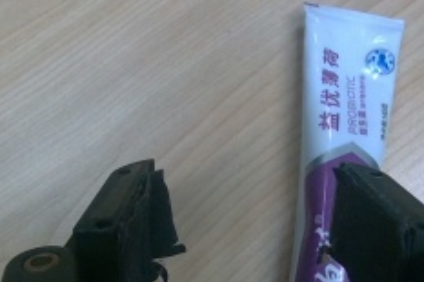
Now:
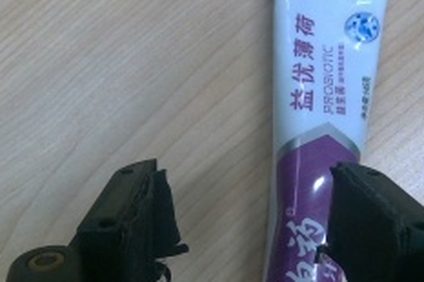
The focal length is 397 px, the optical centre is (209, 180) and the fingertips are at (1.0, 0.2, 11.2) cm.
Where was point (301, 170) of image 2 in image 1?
[328, 183]
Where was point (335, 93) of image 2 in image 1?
[358, 117]
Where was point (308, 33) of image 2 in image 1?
[333, 64]
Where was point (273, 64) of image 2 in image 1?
[303, 90]
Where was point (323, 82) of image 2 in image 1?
[347, 107]
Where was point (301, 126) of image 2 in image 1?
[328, 144]
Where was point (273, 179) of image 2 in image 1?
[301, 191]
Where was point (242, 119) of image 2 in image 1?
[272, 137]
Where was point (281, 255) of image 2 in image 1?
[309, 260]
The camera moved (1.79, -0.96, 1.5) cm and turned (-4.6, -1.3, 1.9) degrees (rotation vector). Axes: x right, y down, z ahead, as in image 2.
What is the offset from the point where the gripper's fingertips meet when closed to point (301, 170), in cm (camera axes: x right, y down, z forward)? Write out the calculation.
In image 1: (328, 183)
Lens distortion: small
With the camera's turn undone = (328, 183) rotated by (4.6, 1.3, -1.9) degrees = (338, 147)
Shift in x = 338 - 301 = 37 px
Pixels from centre = 338 - 209 = 129 px
Depth = (focal length × move right - pixels from centre × move ahead) / shift = (397 × 1.79 - 129 × 1.5) / 37 = (710.63 - 193.5) / 37 = 517.13 / 37 = 14.0 cm
Right of the camera = (x - centre x) × depth / focal length = (301 - 209) × 14.0 / 397 = 3.2 cm
Down from the camera = (y - centre y) × depth / focal length = (170 - 180) × 14.0 / 397 = -0.4 cm
Offset = (right, down, depth) - fingertips = (3.2, -0.4, 14.0) - (1.0, 0.2, 11.2) = (2.2, -0.6, 2.8) cm
Would the fingertips close on that exact spot? no
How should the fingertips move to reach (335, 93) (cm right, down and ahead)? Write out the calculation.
In image 1: (358, 117)
Lens distortion: small
With the camera's turn undone = (358, 117) rotated by (4.6, 1.3, -1.9) degrees = (368, 78)
Shift in x = 368 - 335 = 33 px
Pixels from centre = 368 - 209 = 159 px
Depth = (focal length × move right - pixels from centre × move ahead) / shift = (397 × 1.79 - 159 × 1.5) / 33 = (710.63 - 238.5) / 33 = 472.13 / 33 = 14.3 cm
Right of the camera = (x - centre x) × depth / focal length = (335 - 209) × 14.3 / 397 = 4.5 cm
Down from the camera = (y - centre y) × depth / focal length = (93 - 180) × 14.3 / 397 = -3.1 cm
Offset = (right, down, depth) - fingertips = (4.5, -3.1, 14.3) - (1.0, 0.2, 11.2) = (3.5, -3.3, 3.1) cm
Would the fingertips close on that exact spot? no
